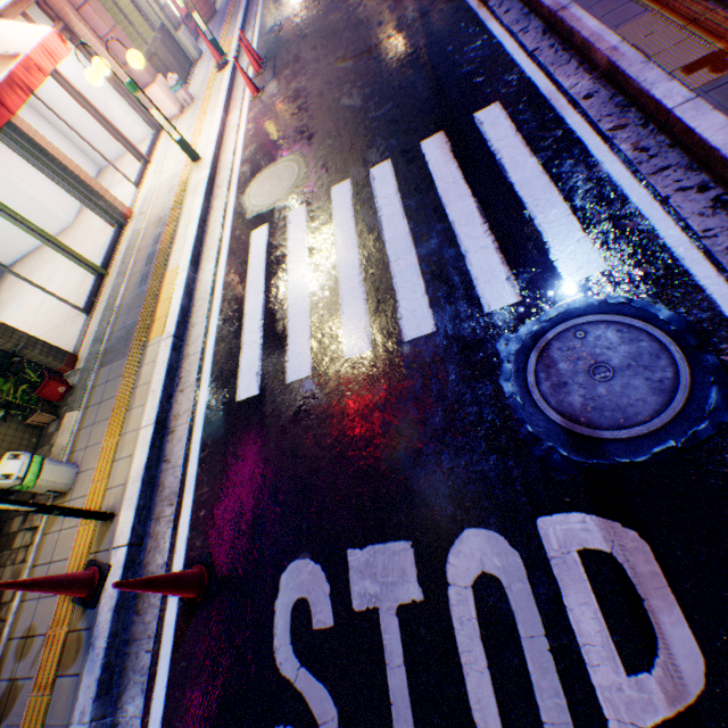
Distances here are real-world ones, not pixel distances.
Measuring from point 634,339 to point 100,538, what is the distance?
5579 millimetres

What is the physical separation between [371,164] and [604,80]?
295 centimetres

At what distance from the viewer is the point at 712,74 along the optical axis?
3.32m

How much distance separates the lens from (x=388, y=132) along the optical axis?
5.66 meters

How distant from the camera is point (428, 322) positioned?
3.71 meters

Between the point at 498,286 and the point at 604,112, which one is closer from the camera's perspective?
the point at 498,286

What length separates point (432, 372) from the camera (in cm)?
343

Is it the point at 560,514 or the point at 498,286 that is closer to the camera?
the point at 560,514

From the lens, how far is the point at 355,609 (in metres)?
2.79

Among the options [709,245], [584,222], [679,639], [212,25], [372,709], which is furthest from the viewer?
[212,25]

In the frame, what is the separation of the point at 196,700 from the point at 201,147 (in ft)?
32.2

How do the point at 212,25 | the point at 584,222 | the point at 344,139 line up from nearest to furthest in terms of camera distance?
the point at 584,222
the point at 344,139
the point at 212,25

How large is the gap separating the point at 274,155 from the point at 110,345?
4594 mm

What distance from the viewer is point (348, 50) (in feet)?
25.7

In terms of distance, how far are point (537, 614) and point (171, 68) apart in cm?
1539

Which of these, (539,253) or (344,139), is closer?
(539,253)

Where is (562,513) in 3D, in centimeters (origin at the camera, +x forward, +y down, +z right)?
(250, 103, 136)

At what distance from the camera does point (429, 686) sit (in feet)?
7.84

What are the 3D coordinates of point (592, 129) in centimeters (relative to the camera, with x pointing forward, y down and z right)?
(393, -254, 246)

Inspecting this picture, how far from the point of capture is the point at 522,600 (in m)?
2.38

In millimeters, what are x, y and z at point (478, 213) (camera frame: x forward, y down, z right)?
(4090, -1693, 1284)

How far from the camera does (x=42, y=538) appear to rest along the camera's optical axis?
14.7 feet

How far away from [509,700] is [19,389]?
678 cm
